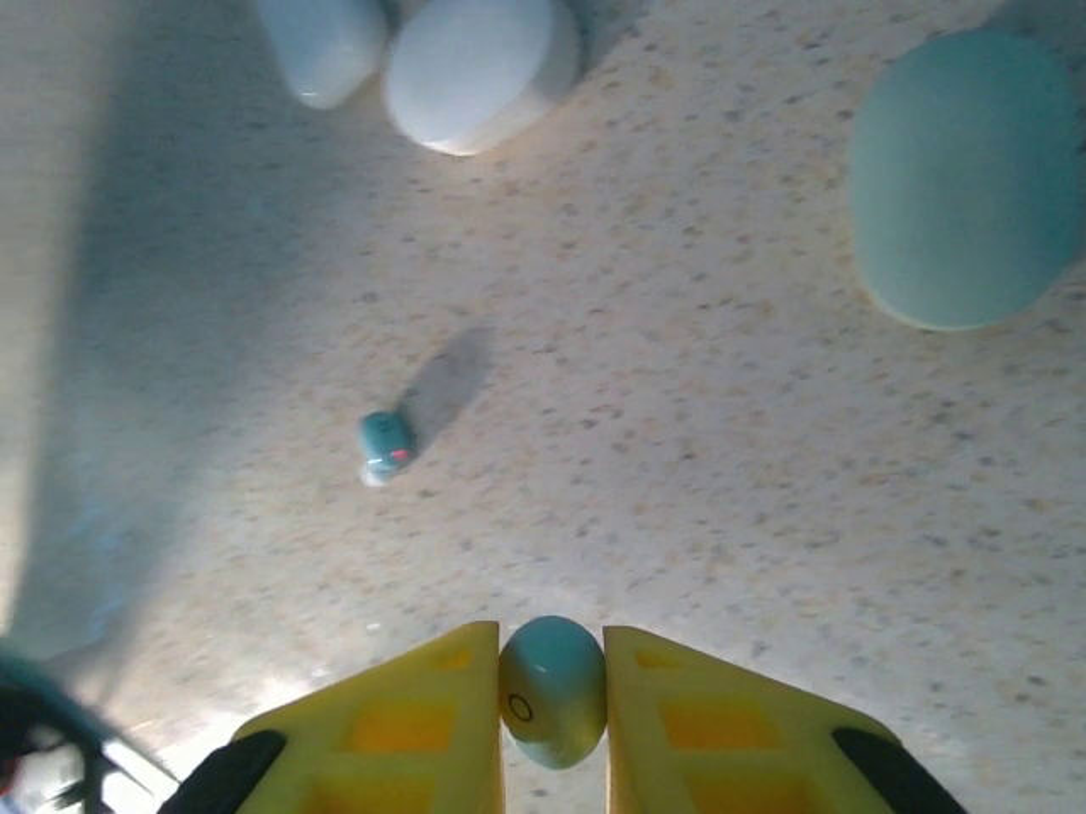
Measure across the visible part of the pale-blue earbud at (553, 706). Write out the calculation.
Physical size: about 1.9 cm
Edge pixels: (553, 616), (553, 769)
Apparent size = 769 - 616 = 153 px
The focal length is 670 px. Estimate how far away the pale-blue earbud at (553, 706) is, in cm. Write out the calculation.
Depth = focal length * physical size / apparent size = 670 * 1.9 / 153 = 8.3 cm
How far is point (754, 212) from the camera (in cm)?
17.6
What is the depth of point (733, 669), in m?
0.07
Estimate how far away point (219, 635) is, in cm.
30.7
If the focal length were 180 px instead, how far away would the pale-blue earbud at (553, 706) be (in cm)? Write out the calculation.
Depth = focal length * physical size / apparent size = 180 * 1.9 / 153 = 2.2 cm
